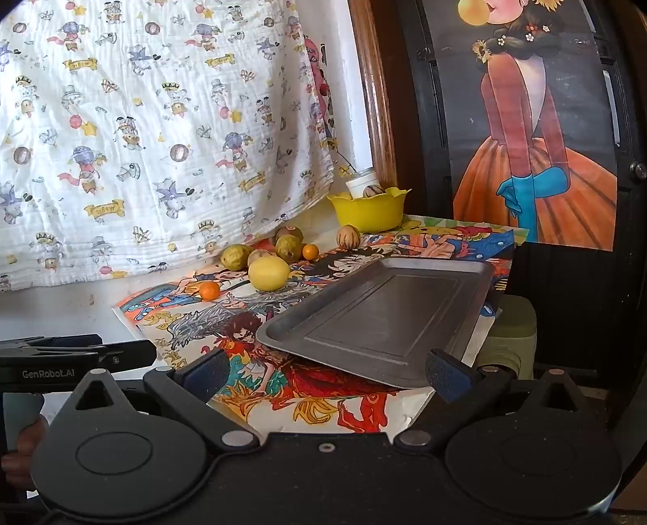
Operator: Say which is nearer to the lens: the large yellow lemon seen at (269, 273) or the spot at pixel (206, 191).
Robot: The large yellow lemon seen at (269, 273).
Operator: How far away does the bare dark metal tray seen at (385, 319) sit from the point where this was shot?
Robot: 32.6 cm.
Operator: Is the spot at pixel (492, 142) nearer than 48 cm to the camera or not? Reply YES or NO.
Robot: NO.
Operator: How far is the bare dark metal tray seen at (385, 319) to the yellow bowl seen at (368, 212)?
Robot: 42.5 cm.
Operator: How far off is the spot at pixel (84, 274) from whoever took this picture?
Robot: 39.3 cm.
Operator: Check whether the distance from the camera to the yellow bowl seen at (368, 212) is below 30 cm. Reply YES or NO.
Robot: NO.
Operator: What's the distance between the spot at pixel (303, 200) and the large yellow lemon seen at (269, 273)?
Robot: 34.3 cm.
